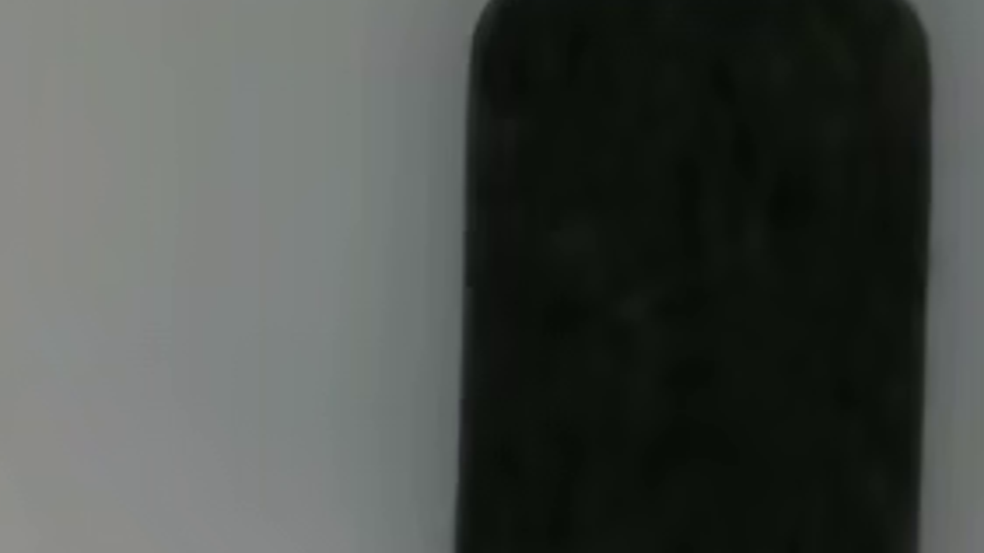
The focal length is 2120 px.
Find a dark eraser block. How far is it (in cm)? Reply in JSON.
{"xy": [695, 141], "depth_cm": 24.8}
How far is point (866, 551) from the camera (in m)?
0.249
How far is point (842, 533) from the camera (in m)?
0.248
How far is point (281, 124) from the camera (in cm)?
26.4
